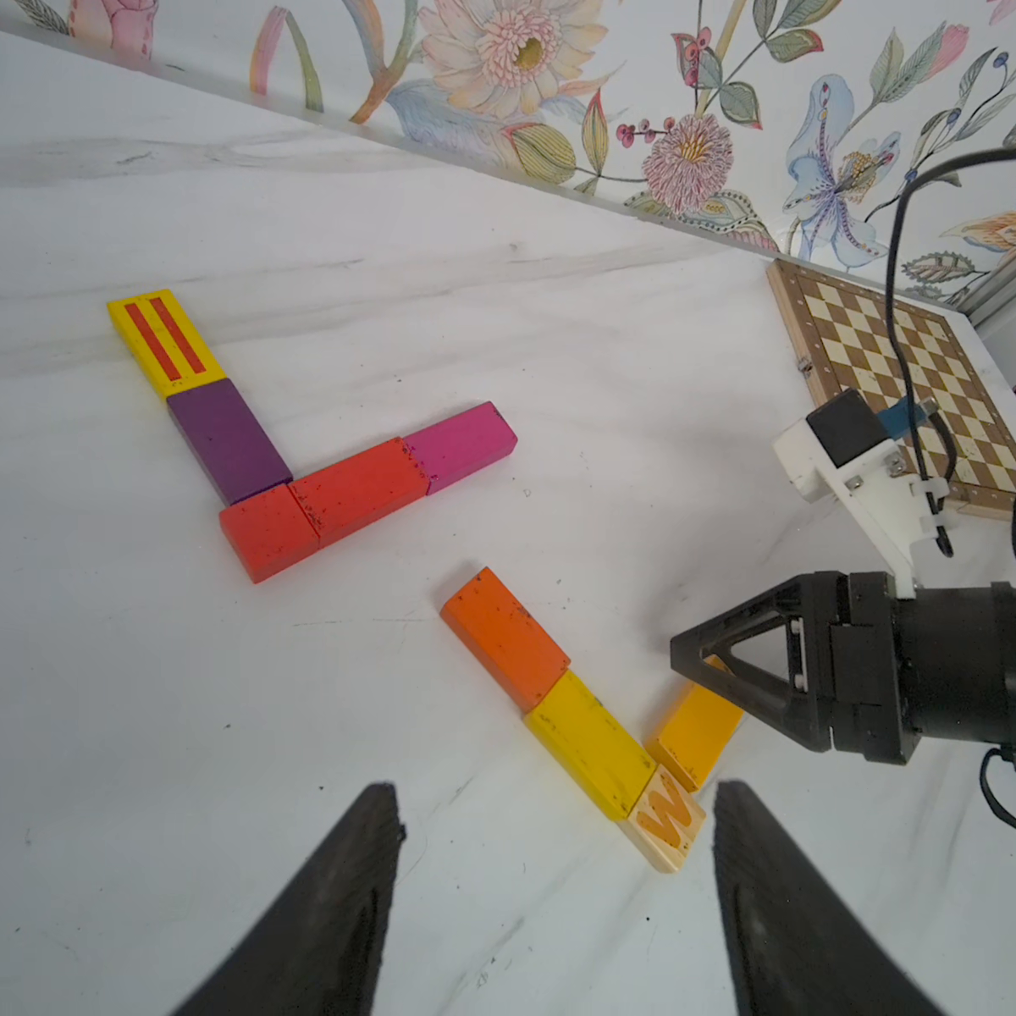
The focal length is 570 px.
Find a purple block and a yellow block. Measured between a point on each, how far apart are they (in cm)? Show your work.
Purple block: at (240, 460), depth ≈ 25.7 cm
Yellow block: at (574, 725), depth ≈ 25.7 cm
Difference across the image ≈ 18.8 cm
Depth difference = 25.7 - 25.7 = 0.0 cm
Distance = √(difference across the image² + depth difference²) = √(18.8² + 0.0²) = 18.8 cm
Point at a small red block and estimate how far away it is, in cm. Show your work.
Location: (269, 531)
Edges: (250, 497), (289, 566)
Apparent size = √((289 - 250)² + (566 - 497)²) = 79 px
Physical size ≈ 3.3 cm
Depth = focal length · physical size / apparent size = 570 · 3.3 / 79 = 23.8 cm
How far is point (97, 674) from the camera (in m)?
0.21
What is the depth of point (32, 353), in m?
0.26
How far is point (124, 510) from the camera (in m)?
0.24
